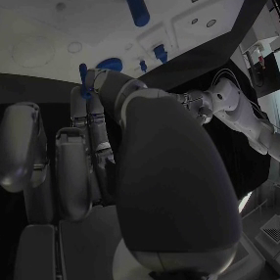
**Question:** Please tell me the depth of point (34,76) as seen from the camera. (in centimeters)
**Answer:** 16.8

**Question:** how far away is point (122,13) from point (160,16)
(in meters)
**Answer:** 0.071

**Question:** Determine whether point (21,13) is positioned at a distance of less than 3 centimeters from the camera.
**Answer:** no

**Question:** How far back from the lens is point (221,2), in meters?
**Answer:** 0.148

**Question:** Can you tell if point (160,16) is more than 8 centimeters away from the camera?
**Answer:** yes

